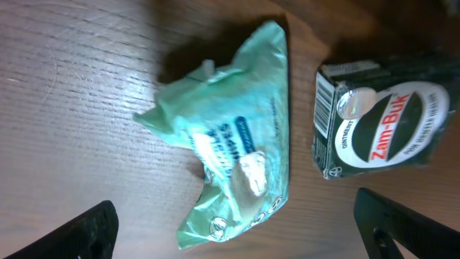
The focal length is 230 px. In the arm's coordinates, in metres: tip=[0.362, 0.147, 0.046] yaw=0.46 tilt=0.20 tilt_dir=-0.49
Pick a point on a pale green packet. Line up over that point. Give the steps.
Pale green packet: at (219, 114)
Where the gripper would land: (223, 183)
Offset right in the image ≈ -0.001 m
Offset up in the image ≈ 0.035 m
Image right, in the arm's axes = (cos(yaw), sin(yaw)) = (cos(0.46), sin(0.46)) = (0.896, 0.444)
Image up, in the arm's axes = (-sin(yaw), cos(yaw)) = (-0.444, 0.896)
Move = offset right × image right + offset up × image up = -0.001 × (0.896, 0.444) + 0.035 × (-0.444, 0.896) = (-0.016, 0.031) m
Goal = tip + move = (0.362, 0.147) + (-0.016, 0.031) = (0.346, 0.178) m
Distance to move = √((-0.016)² + 0.031²) = 0.035 m
Lined up before moving (within 0.02 m)? 0.035 ≥ 0.02, so no
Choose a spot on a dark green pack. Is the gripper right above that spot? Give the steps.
Dark green pack: at (384, 140)
Where the gripper would land: (223, 183)
Offset right in the image ≈ 0.087 m
Offset up in the image ≈ 0.008 m
Image right, in the arm's axes = (cos(yaw), sin(yaw)) = (cos(0.46), sin(0.46)) = (0.896, 0.444)
Image up, in the arm's axes = (-sin(yaw), cos(yaw)) = (-0.444, 0.896)
Move = offset right × image right + offset up × image up = 0.087 × (0.896, 0.444) + 0.008 × (-0.444, 0.896) = (0.074, 0.046) m
Goal = tip + move = (0.362, 0.147) + (0.074, 0.046) = (0.436, 0.193) m
Distance to move = √(0.074² + 0.046²) = 0.087 m
Lined up (within 0.02 m)? 0.087 ≥ 0.02, so no
